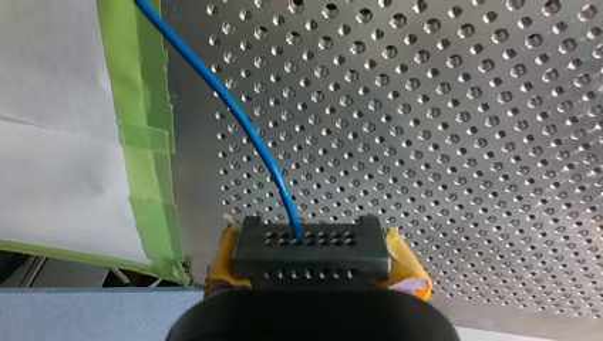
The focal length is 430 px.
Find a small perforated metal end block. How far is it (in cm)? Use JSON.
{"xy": [337, 257], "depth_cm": 10.9}
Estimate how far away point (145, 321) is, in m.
0.532
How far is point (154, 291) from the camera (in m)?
0.505
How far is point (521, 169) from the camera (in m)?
0.326
